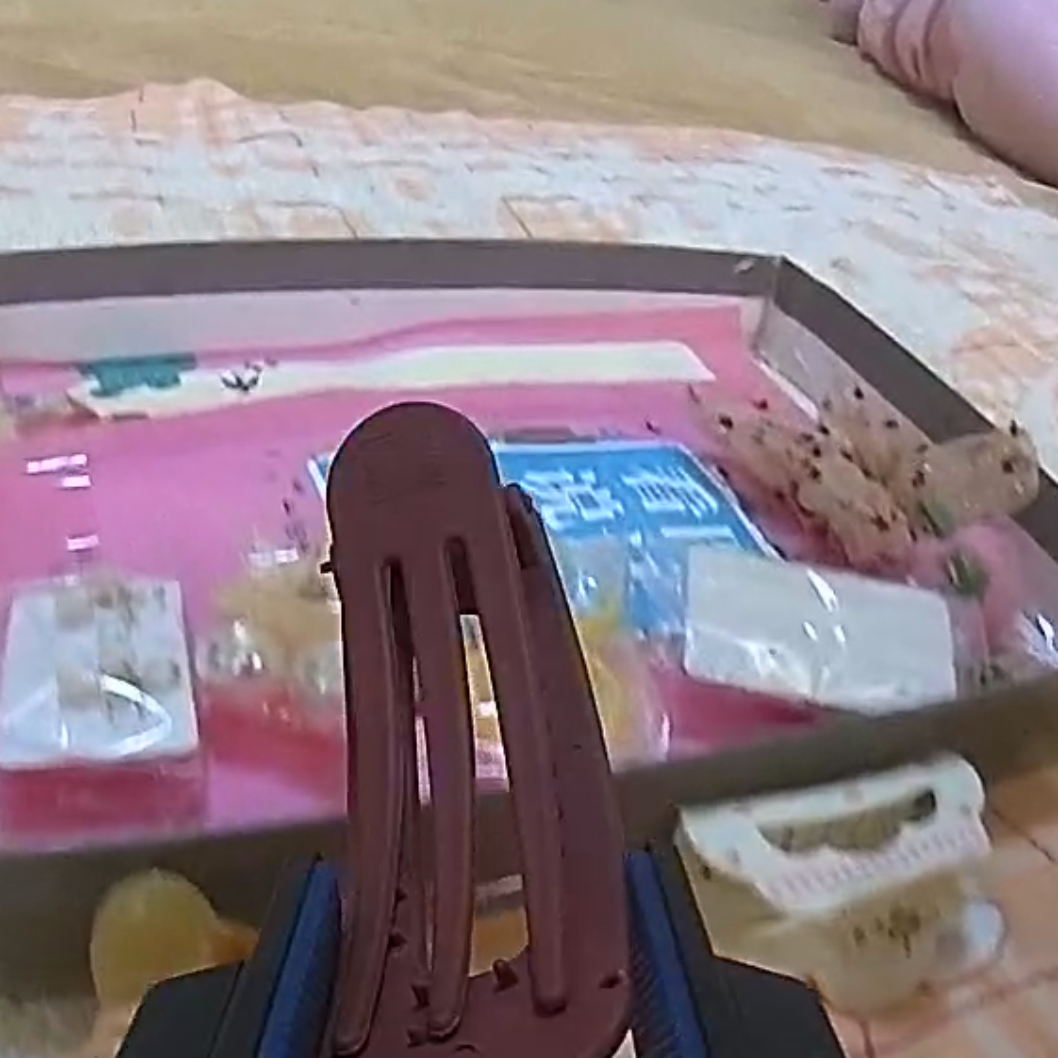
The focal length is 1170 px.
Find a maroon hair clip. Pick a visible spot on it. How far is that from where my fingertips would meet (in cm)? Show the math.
Where the fingertips would meet: at (471, 909), depth ≈ 13.1 cm
Maroon hair clip: at (438, 1051), depth ≈ 10.4 cm
Forward = object depth - fingertip depth = 10.4 - 13.1 = -2.7 cm
Right of the fingertips ≈ -0.3 cm
Down from the fingertips ≈ 0.7 cm
Total distance = √(forward² + right² + down²) = √((-2.7)² + (-0.3)² + 0.7²) = 2.8 cm
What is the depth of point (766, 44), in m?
1.128
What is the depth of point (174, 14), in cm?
77.3
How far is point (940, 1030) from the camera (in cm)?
20.5
